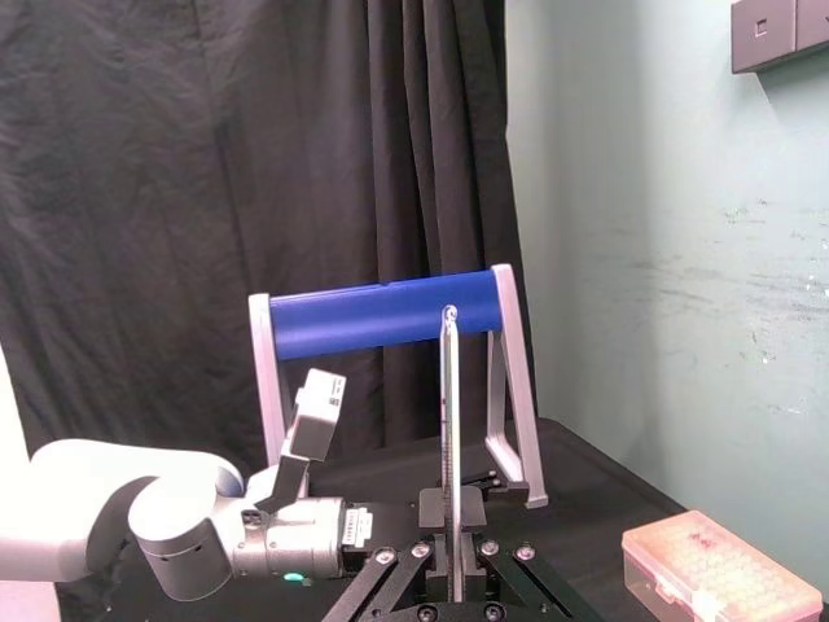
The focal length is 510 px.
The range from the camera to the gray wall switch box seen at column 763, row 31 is 626 mm.
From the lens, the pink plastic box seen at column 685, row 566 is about 404 mm away.
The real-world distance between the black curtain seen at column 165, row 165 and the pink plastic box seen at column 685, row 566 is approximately 1275 mm.
